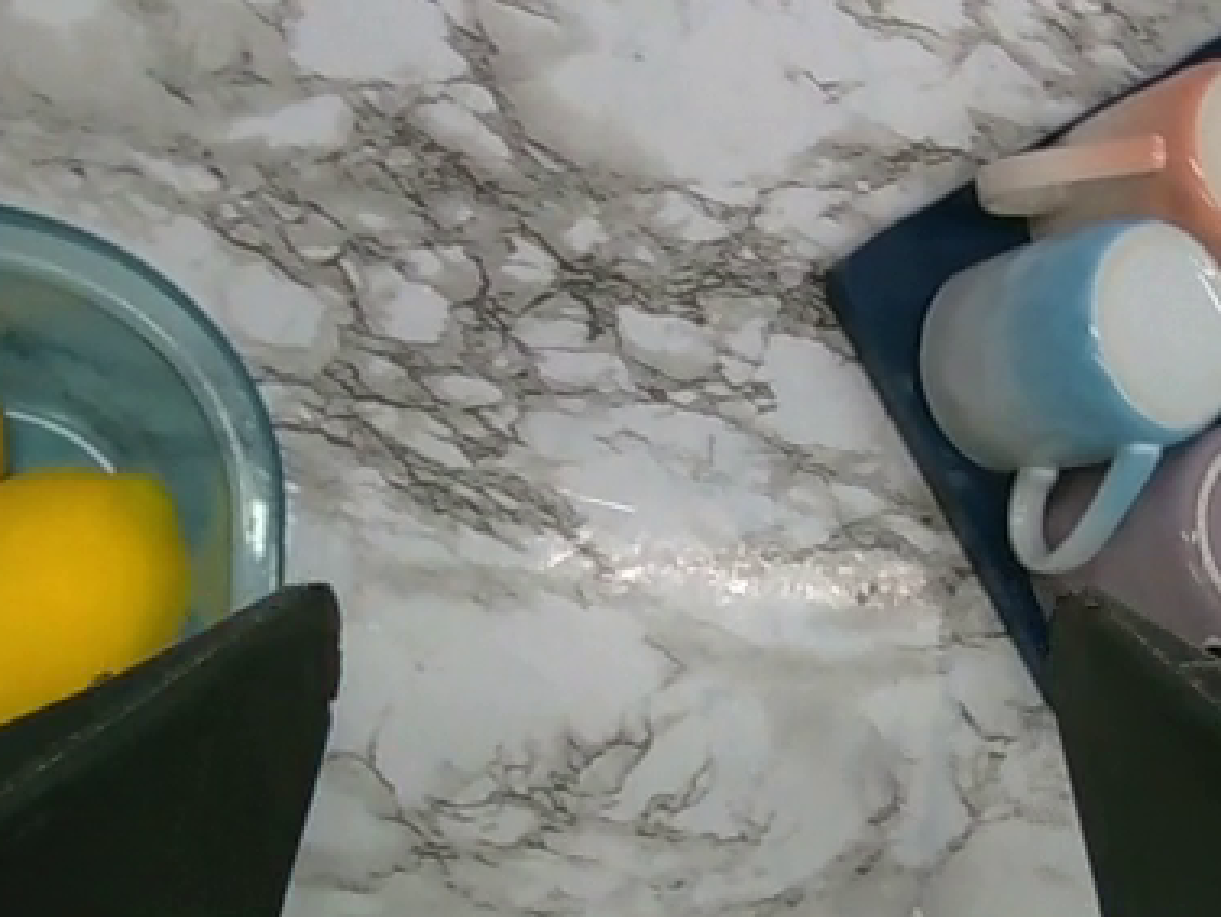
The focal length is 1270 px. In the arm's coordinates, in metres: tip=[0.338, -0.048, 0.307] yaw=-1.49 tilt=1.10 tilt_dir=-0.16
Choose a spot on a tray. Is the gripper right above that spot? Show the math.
Tray: at (882, 286)
Going straight down, the gripper lands at: (348, 653)
Offset right in the picture: about 0.195 m
Offset up in the picture: about 0.144 m
Picture right, in the arm's axes = (cos(yaw), sin(yaw)) = (cos(-1.49), sin(-1.49)) = (0.081, -0.997)
Picture up, in the arm's axes = (-sin(yaw), cos(yaw)) = (0.997, 0.081)
Move = offset right * picture right + offset up * picture up = 0.195 * (0.081, -0.997) + 0.144 * (0.997, 0.081) = (0.159, -0.183) m
New position = tip + move = (0.338, -0.048) + (0.159, -0.183) = (0.497, -0.231) m
Distance to move = sqrt(0.159^2 + (-0.183)^2) = 0.242 m
Lined up (within 0.02 m)? 0.242 >= 0.02, so no
